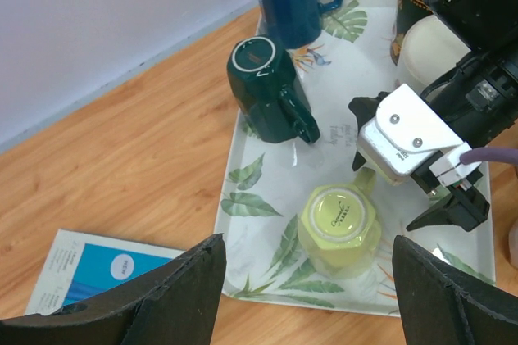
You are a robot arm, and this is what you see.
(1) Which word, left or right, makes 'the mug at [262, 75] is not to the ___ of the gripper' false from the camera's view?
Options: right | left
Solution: left
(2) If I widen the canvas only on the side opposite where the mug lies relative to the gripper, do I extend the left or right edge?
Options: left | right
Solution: right
